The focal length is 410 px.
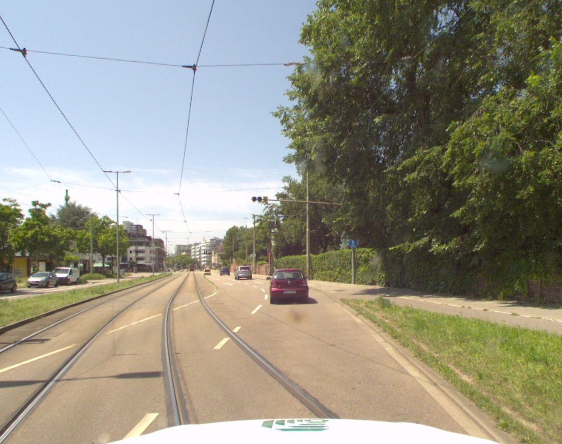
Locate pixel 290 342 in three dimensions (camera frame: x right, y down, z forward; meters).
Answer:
(0.20, 2.51, 8.43)

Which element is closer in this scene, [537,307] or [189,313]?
[537,307]

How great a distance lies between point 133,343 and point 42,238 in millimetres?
43608

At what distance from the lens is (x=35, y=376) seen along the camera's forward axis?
609 cm

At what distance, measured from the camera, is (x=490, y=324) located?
8.64 metres

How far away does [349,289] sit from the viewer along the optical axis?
2392cm

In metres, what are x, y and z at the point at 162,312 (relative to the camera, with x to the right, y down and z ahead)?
(-4.40, 3.33, 15.16)

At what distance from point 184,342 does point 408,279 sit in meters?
14.7

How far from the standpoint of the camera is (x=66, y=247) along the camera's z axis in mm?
47218

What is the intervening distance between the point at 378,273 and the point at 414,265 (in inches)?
186

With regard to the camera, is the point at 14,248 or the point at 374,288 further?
the point at 14,248

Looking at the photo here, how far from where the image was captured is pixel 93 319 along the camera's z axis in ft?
43.4

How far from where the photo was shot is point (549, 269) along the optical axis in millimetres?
12983

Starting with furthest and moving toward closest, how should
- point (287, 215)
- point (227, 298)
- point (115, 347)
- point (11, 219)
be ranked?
point (287, 215) > point (11, 219) > point (227, 298) > point (115, 347)

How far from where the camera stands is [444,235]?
16306 millimetres

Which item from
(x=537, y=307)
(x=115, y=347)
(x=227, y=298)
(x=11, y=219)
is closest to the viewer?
(x=115, y=347)

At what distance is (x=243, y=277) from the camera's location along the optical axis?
48817mm

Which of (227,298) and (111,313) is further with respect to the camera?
(227,298)

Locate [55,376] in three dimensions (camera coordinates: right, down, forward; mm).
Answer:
(-3402, 2305, 6102)

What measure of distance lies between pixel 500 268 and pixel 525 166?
4.46 m

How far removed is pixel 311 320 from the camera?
38.4 ft

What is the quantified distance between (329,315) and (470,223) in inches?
253

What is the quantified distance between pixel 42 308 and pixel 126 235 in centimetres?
6322
